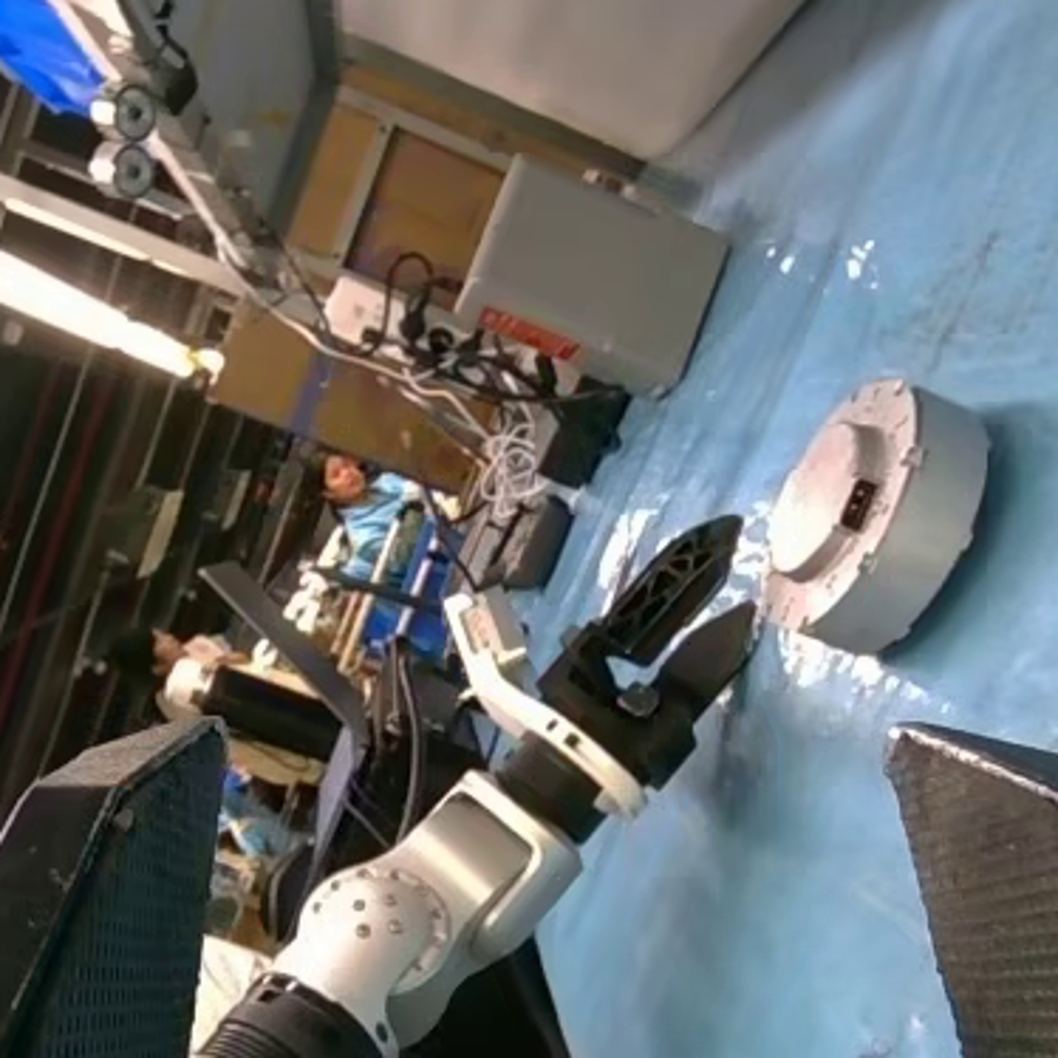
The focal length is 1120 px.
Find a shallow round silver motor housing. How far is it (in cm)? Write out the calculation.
Location: (875, 510)
Edges: (815, 637), (936, 396)
Apparent size = sqrt((936 - 815)^2 + (637 - 396)^2) = 270 px
Actual size: about 7.8 cm
Distance = focal length * actual size / apparent size = 1120 * 7.8 / 270 = 32.4 cm
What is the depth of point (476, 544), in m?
1.094
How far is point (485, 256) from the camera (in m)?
0.737
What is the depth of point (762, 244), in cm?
68.9
